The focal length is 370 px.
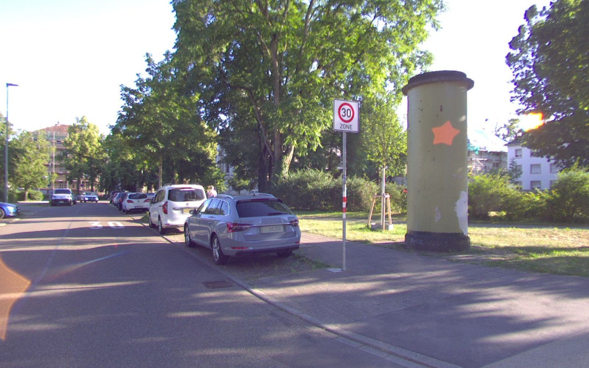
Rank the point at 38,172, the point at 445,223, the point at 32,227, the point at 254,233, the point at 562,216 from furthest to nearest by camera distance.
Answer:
the point at 38,172 → the point at 562,216 → the point at 32,227 → the point at 445,223 → the point at 254,233

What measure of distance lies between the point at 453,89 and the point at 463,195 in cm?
241

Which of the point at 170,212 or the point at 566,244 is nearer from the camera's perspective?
the point at 566,244

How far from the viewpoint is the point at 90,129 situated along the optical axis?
7493cm

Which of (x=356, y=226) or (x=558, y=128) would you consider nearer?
(x=356, y=226)

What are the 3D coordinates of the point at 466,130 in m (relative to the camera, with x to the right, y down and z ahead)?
(4.05, -1.23, 8.99)

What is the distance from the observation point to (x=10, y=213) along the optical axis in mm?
20001

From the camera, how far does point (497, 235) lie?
12.3 m

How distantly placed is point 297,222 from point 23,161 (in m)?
60.3

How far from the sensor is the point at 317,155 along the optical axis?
30.8 m

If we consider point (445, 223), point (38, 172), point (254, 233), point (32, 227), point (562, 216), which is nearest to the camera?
point (254, 233)

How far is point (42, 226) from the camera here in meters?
16.5

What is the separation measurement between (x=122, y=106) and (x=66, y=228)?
6633 millimetres

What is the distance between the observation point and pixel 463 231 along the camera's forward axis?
8.79 m

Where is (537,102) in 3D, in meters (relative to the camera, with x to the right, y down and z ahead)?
(31.62, -10.40, 50.15)

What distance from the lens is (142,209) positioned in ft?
84.1

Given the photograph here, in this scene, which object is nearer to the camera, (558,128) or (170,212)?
(170,212)

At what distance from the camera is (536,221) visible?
55.7 feet

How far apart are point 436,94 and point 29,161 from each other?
64933 mm

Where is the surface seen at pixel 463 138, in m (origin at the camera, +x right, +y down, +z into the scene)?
(3.98, -1.05, 8.97)

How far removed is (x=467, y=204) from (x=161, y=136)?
15.6 metres

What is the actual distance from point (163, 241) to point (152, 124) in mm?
10471

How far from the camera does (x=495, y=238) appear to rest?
37.1 ft
